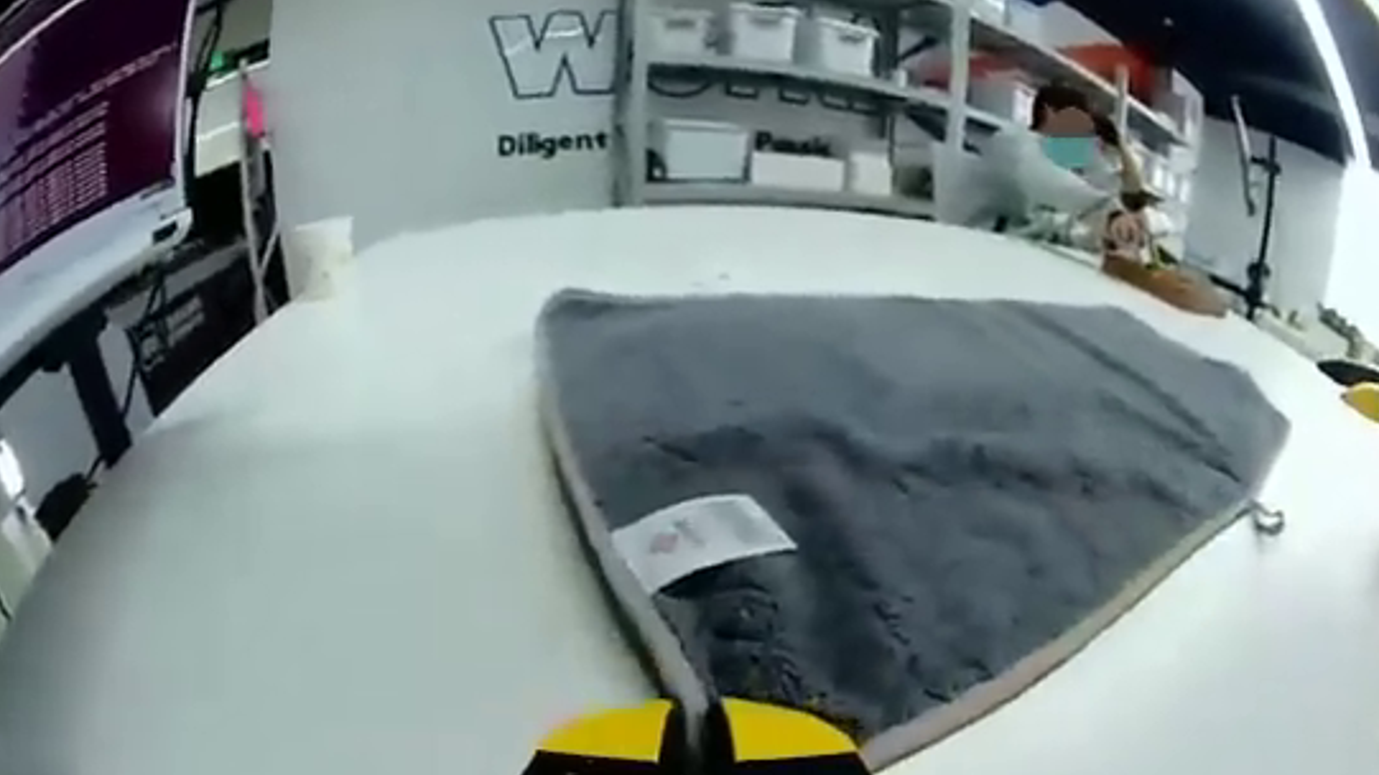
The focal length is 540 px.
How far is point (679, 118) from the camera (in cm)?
231.0
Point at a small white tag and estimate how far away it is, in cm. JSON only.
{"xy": [717, 528], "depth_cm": 17.3}
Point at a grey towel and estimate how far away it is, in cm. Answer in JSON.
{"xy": [982, 475], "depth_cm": 21.0}
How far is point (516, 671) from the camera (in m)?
0.135
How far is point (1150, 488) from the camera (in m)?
0.204
